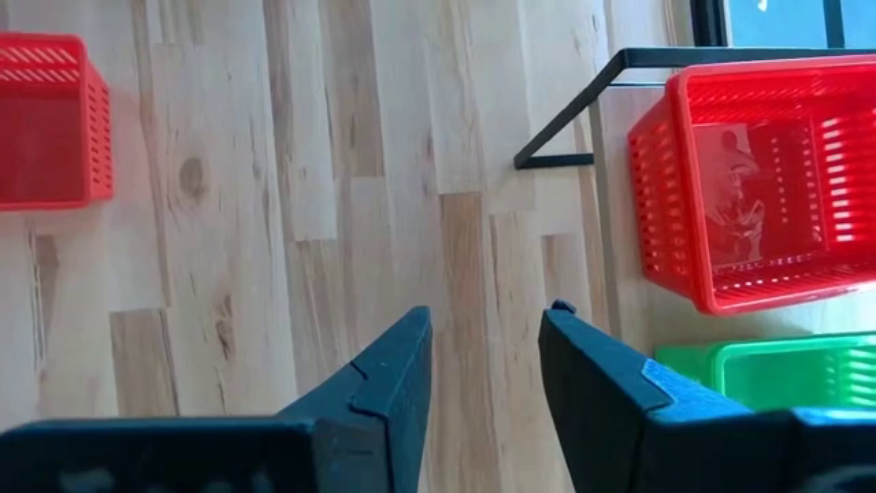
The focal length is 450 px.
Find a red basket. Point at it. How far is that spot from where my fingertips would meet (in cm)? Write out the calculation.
Where the fingertips would meet: at (488, 323), depth: about 10.9 cm
Red basket: at (753, 143), depth: about 27.9 cm
Ahead = object depth - fingertip depth = 27.9 - 10.9 = 17.0 cm
Right of the fingertips: about 18.5 cm
Down from the fingertips: about -8.5 cm
Total distance = sqrt(ahead^2 + right^2 + down^2) = sqrt(17.0^2 + 18.5^2 + (-8.5)^2) = 26.5 cm
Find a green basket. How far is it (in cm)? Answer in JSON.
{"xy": [774, 374], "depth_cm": 27.8}
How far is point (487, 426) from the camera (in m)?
0.39
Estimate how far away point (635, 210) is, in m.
0.26
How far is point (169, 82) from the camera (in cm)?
35.3
